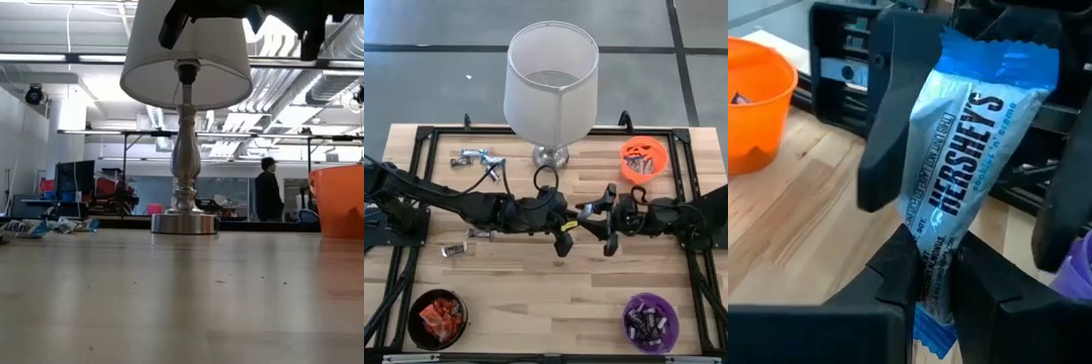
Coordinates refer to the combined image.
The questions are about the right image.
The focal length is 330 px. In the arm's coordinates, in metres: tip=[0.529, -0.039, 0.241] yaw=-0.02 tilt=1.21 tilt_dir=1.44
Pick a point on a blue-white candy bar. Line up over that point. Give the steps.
Blue-white candy bar: pixel (965, 151)
Spot straight below the gripper: (932, 241)
Offset right in the image ≈ -0.006 m, ignoring height (the point only appears right of the landing spot because of the viewpoint)
Offset up in the image ≈ -0.004 m
Image right, in the arm's axes = (cos(yaw), sin(yaw)) = (cos(-0.02), sin(-0.02)) = (1.000, -0.020)
Image up, in the arm's axes = (-sin(yaw), cos(yaw)) = (0.020, 1.000)
Move = offset right · image right + offset up · image up = -0.006 · (1.000, -0.020) + (-0.004) · (0.020, 1.000) = (-0.006, -0.004) m
New position = tip + move = (0.529, -0.039) + (-0.006, -0.004) = (0.523, -0.043) m
Distance to move = √((-0.006)² + (-0.004)²) = 0.007 m
Lined up before moving (within 0.02 m)? 0.007 < 0.02, so yes
